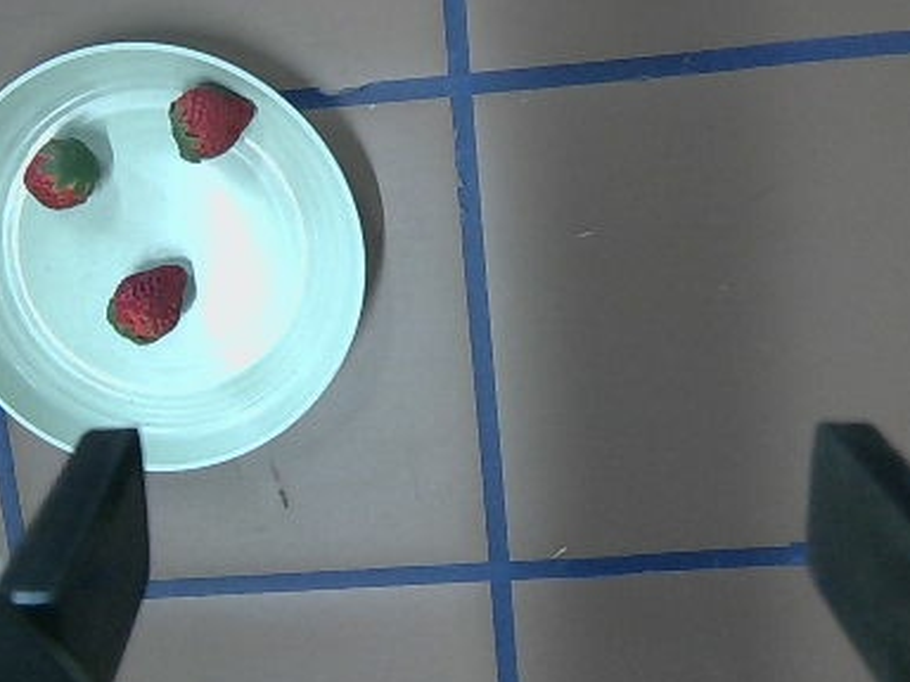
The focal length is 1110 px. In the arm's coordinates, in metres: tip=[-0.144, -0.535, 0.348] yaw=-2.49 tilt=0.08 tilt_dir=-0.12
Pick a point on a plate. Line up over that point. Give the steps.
Plate: pixel (259, 219)
Going straight down, the gripper lands at: (484, 151)
Offset right in the image ≈ -0.103 m
Offset up in the image ≈ -0.030 m
Image right, in the arm's axes = (cos(yaw), sin(yaw)) = (cos(-2.49), sin(-2.49)) = (-0.795, -0.606)
Image up, in the arm's axes = (-sin(yaw), cos(yaw)) = (0.606, -0.795)
Move = offset right · image right + offset up · image up = -0.103 · (-0.795, -0.606) + (-0.030) · (0.606, -0.795) = (0.064, 0.086) m
Goal = tip + move = (-0.144, -0.535) + (0.064, 0.086) = (-0.080, -0.449) m
Distance to move = √(0.064² + 0.086²) = 0.107 m
Already lined up (within 0.02 m)? 0.107 ≥ 0.02, so no
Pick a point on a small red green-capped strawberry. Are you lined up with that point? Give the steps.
Small red green-capped strawberry: pixel (212, 117)
Going straight down, the gripper lands at: (484, 151)
Offset right in the image ≈ -0.117 m
Offset up in the image ≈ 0.019 m
Image right, in the arm's axes = (cos(yaw), sin(yaw)) = (cos(-2.49), sin(-2.49)) = (-0.795, -0.606)
Image up, in the arm's axes = (-sin(yaw), cos(yaw)) = (0.606, -0.795)
Move = offset right · image right + offset up · image up = -0.117 · (-0.795, -0.606) + 0.019 · (0.606, -0.795) = (0.105, 0.056) m
Goal = tip + move = (-0.144, -0.535) + (0.105, 0.056) = (-0.039, -0.479) m
Distance to move = √(0.105² + 0.056²) = 0.119 m
Lined up (within 0.02 m)? 0.119 ≥ 0.02, so no
